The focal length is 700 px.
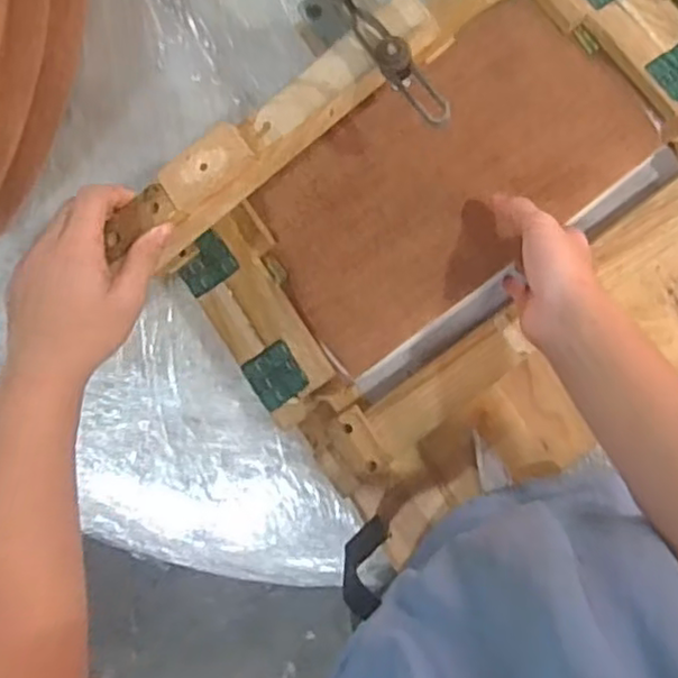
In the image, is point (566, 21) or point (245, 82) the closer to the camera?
point (566, 21)

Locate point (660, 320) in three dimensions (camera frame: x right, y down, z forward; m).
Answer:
(0.301, -0.016, 0.626)

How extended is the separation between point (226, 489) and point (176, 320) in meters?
0.168

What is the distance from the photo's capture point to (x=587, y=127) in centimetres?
58.2

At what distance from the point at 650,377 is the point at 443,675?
204 mm

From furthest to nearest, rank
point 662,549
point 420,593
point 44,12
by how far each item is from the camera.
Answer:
point 44,12
point 420,593
point 662,549

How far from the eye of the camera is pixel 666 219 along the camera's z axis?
0.593 meters

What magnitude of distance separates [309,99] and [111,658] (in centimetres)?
132.4

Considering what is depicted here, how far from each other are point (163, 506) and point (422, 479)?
0.819ft

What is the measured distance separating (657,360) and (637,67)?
0.295 meters

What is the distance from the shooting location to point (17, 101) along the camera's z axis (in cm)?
64.6

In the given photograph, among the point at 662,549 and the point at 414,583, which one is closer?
the point at 662,549

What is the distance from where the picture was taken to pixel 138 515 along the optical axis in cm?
74.3

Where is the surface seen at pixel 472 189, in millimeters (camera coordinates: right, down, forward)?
(116, -131, 590)

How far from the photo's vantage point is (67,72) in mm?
699

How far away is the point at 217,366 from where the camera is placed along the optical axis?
0.716 meters

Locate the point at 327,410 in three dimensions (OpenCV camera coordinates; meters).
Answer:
(-0.007, 0.061, 0.684)

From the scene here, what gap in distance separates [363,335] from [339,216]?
10.7 cm

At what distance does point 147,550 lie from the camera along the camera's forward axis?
0.747m

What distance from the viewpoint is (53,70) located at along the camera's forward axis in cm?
67.8

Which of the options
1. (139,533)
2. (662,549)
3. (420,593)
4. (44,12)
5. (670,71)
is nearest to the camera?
(662,549)

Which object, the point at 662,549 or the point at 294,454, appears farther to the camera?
the point at 294,454

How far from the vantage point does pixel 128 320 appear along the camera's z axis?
0.535 m
